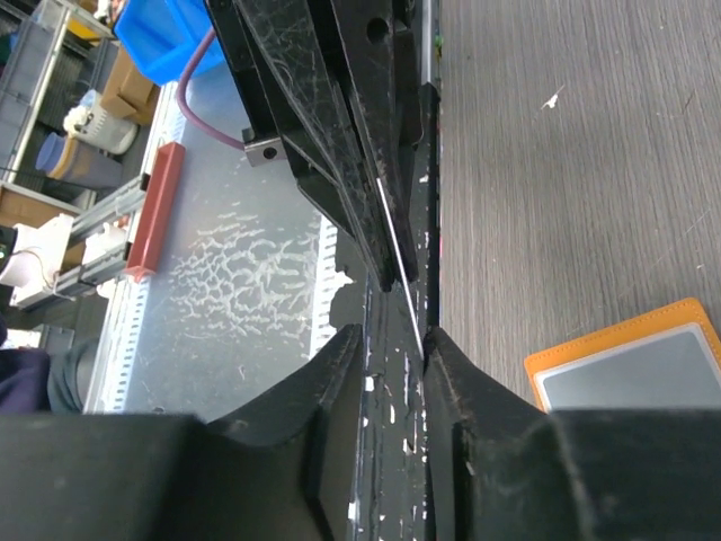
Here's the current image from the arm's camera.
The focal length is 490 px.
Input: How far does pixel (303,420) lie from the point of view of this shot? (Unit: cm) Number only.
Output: 7.7
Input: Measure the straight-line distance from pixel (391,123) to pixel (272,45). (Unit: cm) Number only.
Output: 4.4
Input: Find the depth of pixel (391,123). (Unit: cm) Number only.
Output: 15.9
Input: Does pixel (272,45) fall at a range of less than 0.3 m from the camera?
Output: Yes.
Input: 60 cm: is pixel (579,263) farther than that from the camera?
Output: No.
